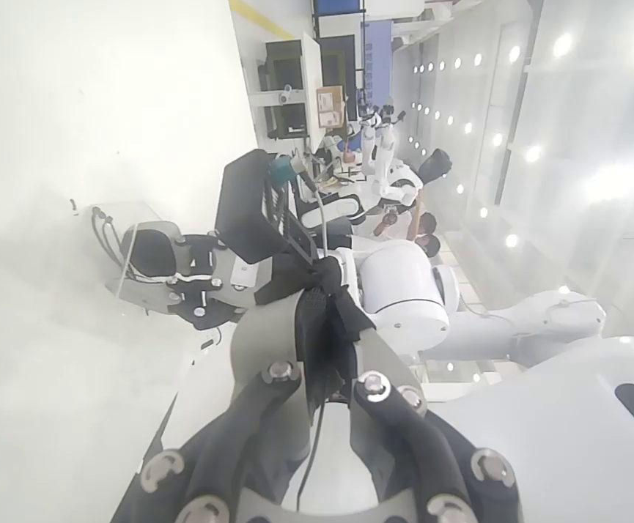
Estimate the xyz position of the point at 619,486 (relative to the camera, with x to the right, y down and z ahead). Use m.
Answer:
(0.266, 0.198, 0.248)

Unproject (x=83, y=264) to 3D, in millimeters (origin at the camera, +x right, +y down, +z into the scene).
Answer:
(-176, 6, 262)

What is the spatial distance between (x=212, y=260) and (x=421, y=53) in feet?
24.80

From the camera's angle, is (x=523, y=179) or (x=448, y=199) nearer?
(x=523, y=179)

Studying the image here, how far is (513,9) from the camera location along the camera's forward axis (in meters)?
5.17

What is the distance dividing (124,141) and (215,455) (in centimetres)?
33.1

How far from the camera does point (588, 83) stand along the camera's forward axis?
412.5 centimetres

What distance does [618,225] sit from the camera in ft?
12.33

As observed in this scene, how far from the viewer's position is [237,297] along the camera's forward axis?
25.4 cm

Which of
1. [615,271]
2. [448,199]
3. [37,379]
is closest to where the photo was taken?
[37,379]

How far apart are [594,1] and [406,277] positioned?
5818mm

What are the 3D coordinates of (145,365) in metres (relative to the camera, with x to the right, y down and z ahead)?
(-0.164, 0.103, 0.314)

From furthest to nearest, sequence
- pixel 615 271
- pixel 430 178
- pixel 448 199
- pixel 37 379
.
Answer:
pixel 448 199 → pixel 615 271 → pixel 430 178 → pixel 37 379

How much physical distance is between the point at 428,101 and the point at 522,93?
1792 millimetres

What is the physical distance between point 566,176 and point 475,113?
87.76 inches

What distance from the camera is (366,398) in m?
0.08

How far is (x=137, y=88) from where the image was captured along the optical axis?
35.0cm

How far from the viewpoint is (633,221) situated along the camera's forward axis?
3.62 meters

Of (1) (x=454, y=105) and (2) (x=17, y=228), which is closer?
(2) (x=17, y=228)

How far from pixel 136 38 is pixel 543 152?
5.62 meters

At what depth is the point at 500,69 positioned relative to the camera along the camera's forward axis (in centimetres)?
537.0

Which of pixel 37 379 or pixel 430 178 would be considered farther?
pixel 430 178

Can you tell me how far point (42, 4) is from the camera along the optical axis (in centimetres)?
25.8
